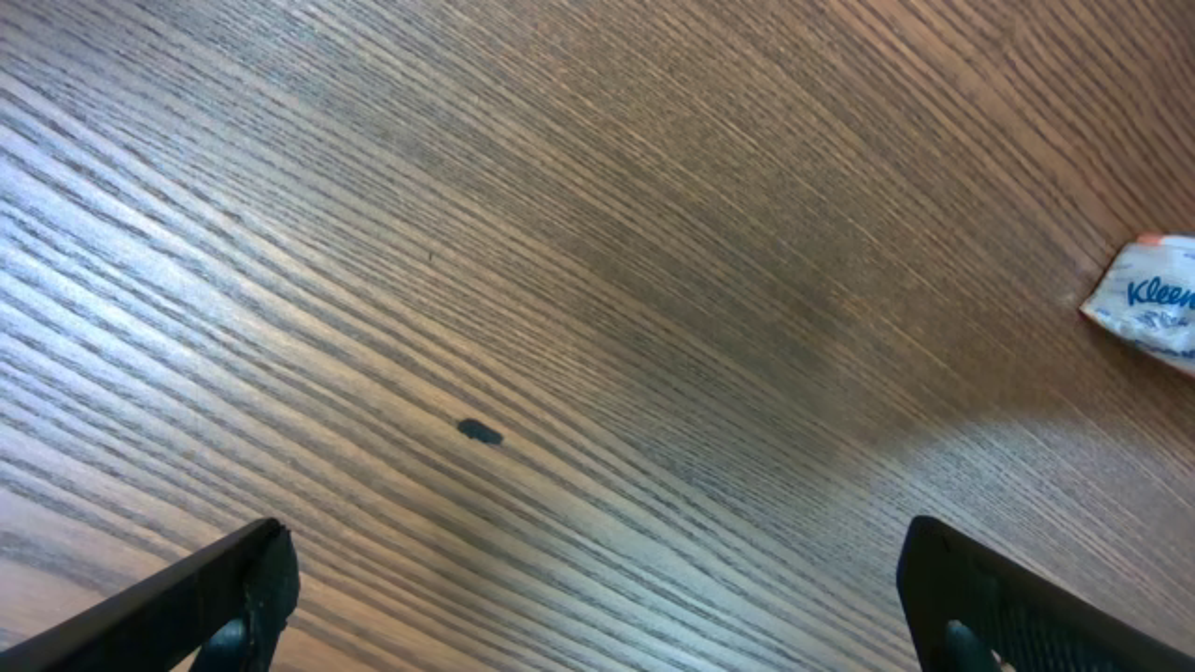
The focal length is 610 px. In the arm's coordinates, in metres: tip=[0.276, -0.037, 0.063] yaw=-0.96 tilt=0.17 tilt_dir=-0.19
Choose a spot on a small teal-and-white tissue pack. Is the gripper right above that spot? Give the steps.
Small teal-and-white tissue pack: at (1139, 305)
Where the gripper would land: (562, 369)
Offset right in the picture ≈ 0.158 m
Offset up in the picture ≈ 0.019 m
Picture right, in the arm's axes = (cos(yaw), sin(yaw)) = (cos(-0.96), sin(-0.96)) = (0.574, -0.819)
Picture up, in the arm's axes = (-sin(yaw), cos(yaw)) = (0.819, 0.574)
Move = offset right · picture right + offset up · picture up = 0.158 · (0.574, -0.819) + 0.019 · (0.819, 0.574) = (0.106, -0.118) m
New position = tip + move = (0.276, -0.037) + (0.106, -0.118) = (0.382, -0.155) m
Length of the move = √(0.106² + (-0.118)²) = 0.159 m
Lined up (within 0.02 m)? 0.159 ≥ 0.02, so no
